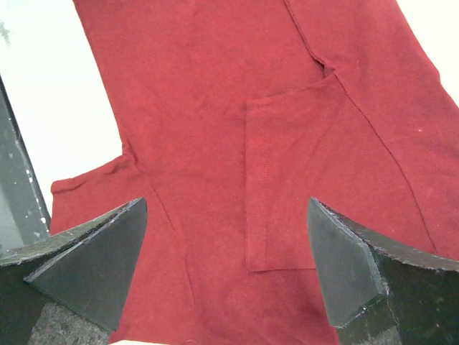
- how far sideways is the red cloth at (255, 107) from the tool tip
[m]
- 0.027 metres to the right, approximately.
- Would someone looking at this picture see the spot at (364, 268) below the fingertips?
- Yes.
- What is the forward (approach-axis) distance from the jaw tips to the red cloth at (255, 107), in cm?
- Still 17.6 centimetres.
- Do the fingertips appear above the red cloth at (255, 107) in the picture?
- No.
